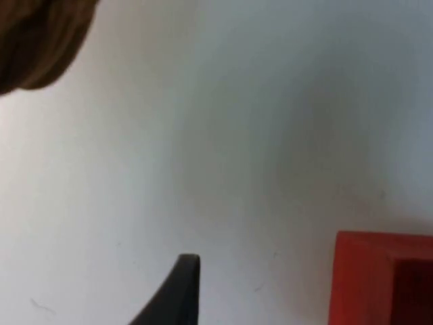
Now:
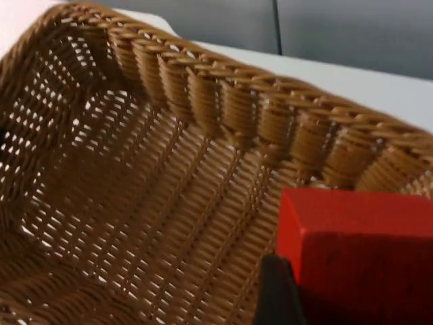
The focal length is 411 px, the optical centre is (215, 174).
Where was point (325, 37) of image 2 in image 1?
out of view
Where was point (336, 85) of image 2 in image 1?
out of view
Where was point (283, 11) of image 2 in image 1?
out of view
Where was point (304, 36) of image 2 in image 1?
out of view
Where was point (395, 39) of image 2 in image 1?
out of view
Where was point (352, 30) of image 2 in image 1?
out of view
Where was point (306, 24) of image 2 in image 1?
out of view
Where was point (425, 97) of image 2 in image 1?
out of view
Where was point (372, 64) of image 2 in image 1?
out of view
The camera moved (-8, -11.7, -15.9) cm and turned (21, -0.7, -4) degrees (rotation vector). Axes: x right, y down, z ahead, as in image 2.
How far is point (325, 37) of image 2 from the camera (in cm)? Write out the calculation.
Match in image 1: out of view, so can't triangulate
Depth ≈ 52.9 cm
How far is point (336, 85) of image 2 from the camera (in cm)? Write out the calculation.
Match in image 1: out of view, so can't triangulate
Depth ≈ 44.3 cm
